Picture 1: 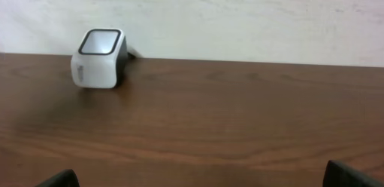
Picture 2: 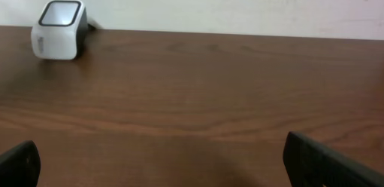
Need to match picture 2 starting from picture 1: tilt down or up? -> down
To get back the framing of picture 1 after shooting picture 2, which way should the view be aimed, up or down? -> up
